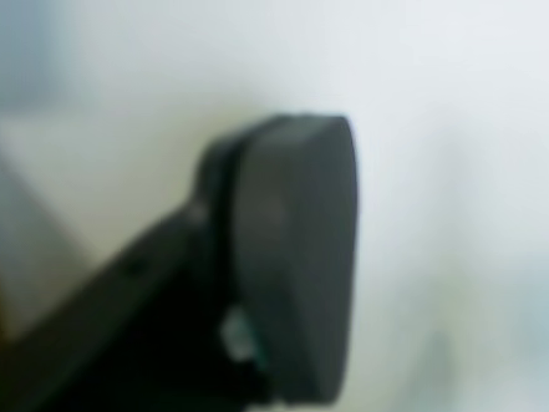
3D distance between pixel (391,366) and pixel (228,51): 9 centimeters
viewer distance to pixel (301,21): 17 centimeters
estimated depth of pixel (456,84): 17 centimeters
